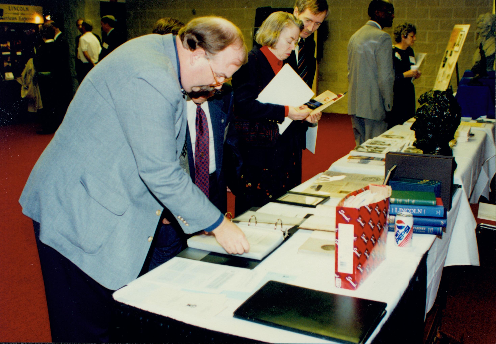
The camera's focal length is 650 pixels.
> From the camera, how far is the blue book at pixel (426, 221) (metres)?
2.289 metres
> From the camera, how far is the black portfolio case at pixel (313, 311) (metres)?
1.750 metres
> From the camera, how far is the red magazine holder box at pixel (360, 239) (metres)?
1.845 metres
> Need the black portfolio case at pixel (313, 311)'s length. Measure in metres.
0.376 metres
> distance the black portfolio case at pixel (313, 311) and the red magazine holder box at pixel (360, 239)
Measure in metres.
0.253 metres
